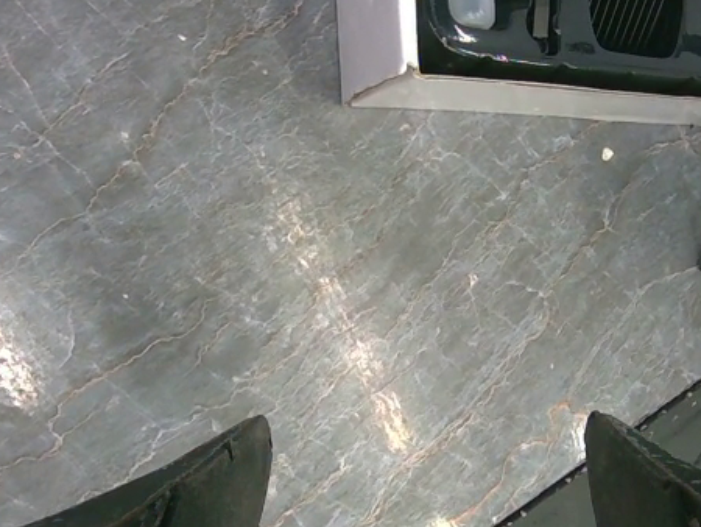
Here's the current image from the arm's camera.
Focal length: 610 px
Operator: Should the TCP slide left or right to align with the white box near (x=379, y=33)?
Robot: Left
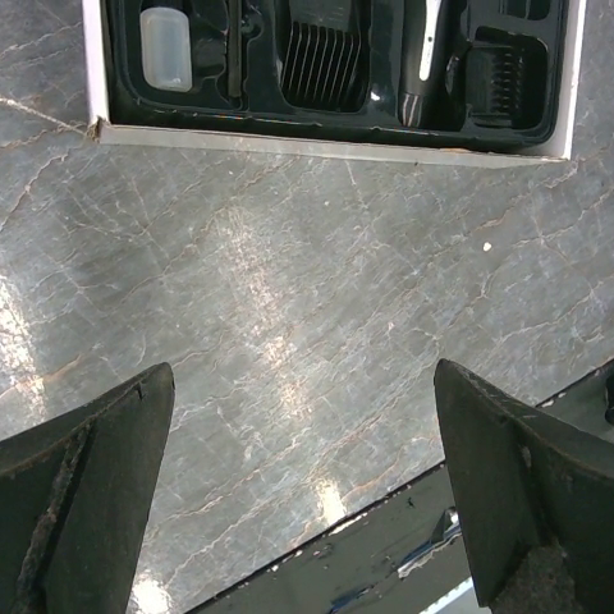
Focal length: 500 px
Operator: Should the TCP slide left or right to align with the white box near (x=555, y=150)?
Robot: Right
